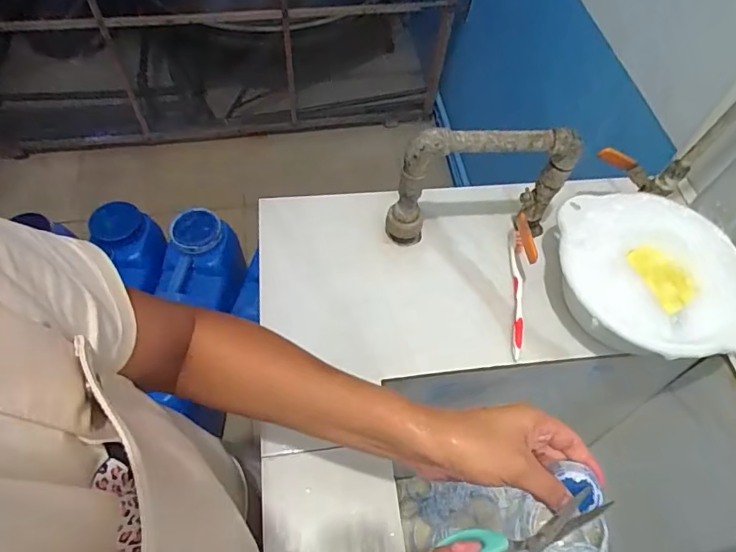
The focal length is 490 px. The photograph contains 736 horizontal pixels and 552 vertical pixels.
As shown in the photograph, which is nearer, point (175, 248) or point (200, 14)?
point (175, 248)

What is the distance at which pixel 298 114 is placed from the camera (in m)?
1.879

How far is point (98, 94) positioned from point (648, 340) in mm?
2109

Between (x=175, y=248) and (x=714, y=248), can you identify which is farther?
(x=175, y=248)

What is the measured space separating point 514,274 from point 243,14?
54.36 inches

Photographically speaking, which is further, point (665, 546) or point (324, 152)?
point (324, 152)

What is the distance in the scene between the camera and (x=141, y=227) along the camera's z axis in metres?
1.242

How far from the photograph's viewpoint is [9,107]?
6.131 feet

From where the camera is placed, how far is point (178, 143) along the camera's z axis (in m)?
1.857

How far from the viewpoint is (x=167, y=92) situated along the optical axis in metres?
1.871

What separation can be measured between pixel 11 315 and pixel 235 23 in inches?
63.69

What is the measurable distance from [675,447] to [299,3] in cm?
161.1

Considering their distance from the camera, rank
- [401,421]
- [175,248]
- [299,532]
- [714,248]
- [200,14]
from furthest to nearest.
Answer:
[200,14] → [175,248] → [714,248] → [299,532] → [401,421]

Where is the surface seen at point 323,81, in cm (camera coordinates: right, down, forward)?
(-19.8, -85.9, 215.5)

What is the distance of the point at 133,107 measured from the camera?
194.6cm

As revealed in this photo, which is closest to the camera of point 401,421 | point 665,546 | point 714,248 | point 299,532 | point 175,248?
point 401,421

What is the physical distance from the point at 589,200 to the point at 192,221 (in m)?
0.930

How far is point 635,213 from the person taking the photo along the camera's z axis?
55.9 cm

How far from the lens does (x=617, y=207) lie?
0.568 metres

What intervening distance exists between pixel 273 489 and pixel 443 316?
26.8 cm

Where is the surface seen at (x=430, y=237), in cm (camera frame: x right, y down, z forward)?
(8.3, -5.0, 64.3)

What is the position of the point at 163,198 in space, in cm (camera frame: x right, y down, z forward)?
(-76.8, -29.2, 183.0)

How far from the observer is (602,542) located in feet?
2.620
